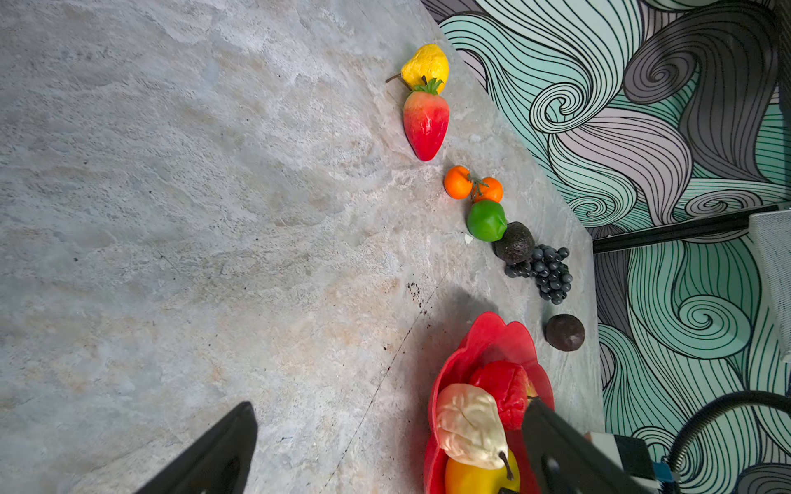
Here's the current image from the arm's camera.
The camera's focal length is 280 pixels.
Viewing this photo on a small screen that starts at the top and scrolls down, which of the dark fruit located at (515, 248) or the yellow fruit located at (427, 64) comes into view first?
the yellow fruit

Sideways bump of the yellow fruit located at (427, 64) with the gripper: leading edge is right or left, camera view?
right

